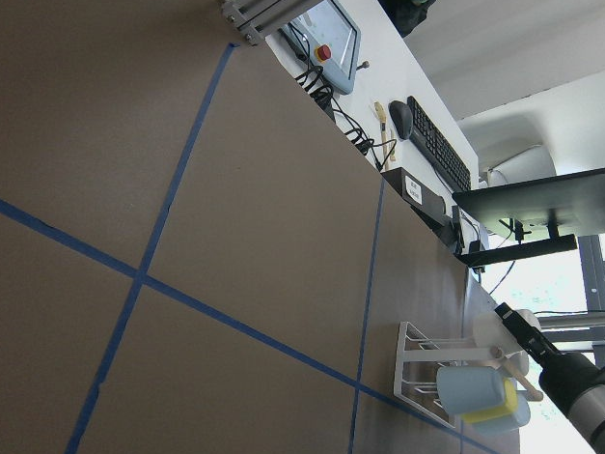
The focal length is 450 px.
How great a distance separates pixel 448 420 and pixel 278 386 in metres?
0.499

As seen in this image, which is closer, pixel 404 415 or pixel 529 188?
pixel 404 415

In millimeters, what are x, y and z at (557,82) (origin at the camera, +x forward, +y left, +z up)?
(2092, -1189, 674)

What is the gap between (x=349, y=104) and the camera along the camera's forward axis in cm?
104.6

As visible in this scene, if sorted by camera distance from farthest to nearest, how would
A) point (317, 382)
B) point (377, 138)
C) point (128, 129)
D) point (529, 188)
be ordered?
point (377, 138) → point (529, 188) → point (317, 382) → point (128, 129)

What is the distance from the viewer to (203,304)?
0.488 meters

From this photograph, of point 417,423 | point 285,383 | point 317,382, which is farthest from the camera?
point 417,423

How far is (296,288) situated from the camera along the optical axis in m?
0.613

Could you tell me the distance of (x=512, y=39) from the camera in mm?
2306

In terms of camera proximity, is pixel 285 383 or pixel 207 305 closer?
pixel 207 305

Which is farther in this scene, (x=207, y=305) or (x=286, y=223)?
(x=286, y=223)

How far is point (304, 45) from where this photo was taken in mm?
882

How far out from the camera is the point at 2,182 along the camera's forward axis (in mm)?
359

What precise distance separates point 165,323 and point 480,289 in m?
0.961

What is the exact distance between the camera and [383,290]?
79.6 cm

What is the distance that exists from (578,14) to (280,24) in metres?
2.164

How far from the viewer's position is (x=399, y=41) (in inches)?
53.99

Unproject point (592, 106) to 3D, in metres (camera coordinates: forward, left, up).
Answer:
(2.158, -1.401, 0.580)

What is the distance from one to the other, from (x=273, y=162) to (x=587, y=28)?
85.32 inches

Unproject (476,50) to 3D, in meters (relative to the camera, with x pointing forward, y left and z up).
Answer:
(2.409, -0.931, 0.945)

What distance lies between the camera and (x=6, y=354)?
1.107 feet

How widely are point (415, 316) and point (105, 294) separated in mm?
620

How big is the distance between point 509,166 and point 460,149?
3.140 ft
